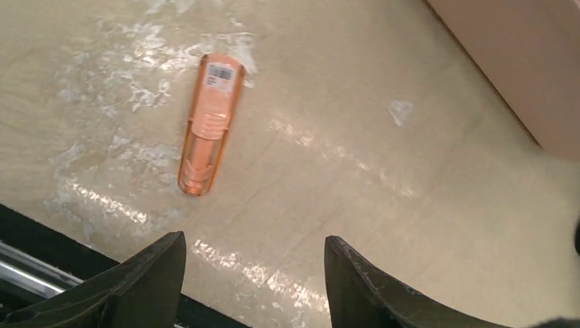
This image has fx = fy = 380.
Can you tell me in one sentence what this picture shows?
A long orange plastic object with a small label lies on a worn, scuffed beige surface, with two dark gripper fingers at the bottom and part of a brownish object in the top right corner.
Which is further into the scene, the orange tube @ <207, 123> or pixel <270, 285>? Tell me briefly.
Depth comparison of the orange tube @ <207, 123> and pixel <270, 285>: the farther is pixel <270, 285>.
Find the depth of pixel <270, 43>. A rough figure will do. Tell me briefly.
The range from the camera to pixel <270, 43> is 238 mm.
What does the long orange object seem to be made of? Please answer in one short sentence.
It seems to be made of shiny, see-through plastic.
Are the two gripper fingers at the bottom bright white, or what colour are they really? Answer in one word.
Black
